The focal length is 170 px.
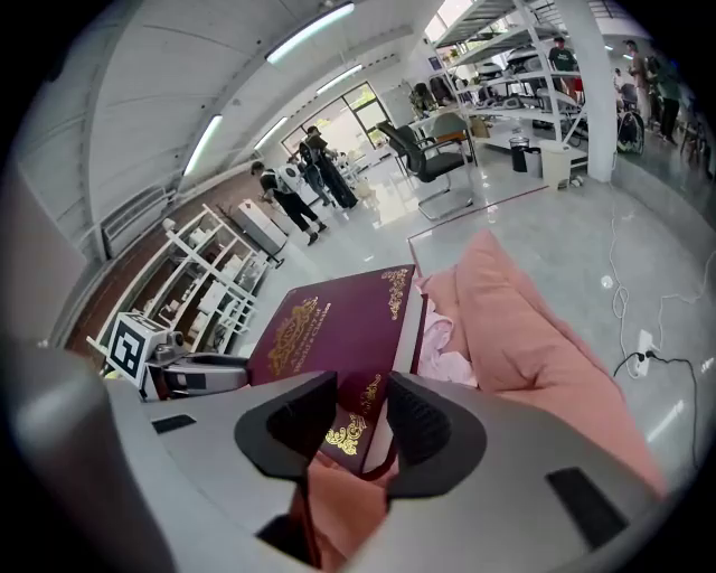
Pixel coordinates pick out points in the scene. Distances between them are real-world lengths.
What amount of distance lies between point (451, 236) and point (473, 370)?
123.6 centimetres

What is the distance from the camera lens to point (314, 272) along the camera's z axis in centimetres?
227.7

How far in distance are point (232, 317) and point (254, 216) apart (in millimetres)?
2597

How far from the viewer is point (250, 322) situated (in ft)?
8.225

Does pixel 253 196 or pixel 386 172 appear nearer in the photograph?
pixel 386 172

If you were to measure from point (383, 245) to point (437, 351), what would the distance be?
58.54 inches

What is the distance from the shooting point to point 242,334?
95.55 inches

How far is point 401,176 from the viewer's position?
2920mm

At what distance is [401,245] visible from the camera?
1577 mm

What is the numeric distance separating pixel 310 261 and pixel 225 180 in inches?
161.69

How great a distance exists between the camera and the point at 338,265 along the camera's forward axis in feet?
6.637

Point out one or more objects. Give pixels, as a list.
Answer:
- cover (329, 329)

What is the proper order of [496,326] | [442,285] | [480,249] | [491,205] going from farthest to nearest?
[491,205], [442,285], [480,249], [496,326]

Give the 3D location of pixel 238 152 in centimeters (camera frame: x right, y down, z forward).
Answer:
(-330.4, -359.7, 317.5)

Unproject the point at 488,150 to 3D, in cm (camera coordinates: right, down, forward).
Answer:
(200.9, -216.5, 183.8)

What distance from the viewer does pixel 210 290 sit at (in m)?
1.937

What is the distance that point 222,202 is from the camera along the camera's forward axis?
3.326 m

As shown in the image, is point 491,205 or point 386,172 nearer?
point 491,205
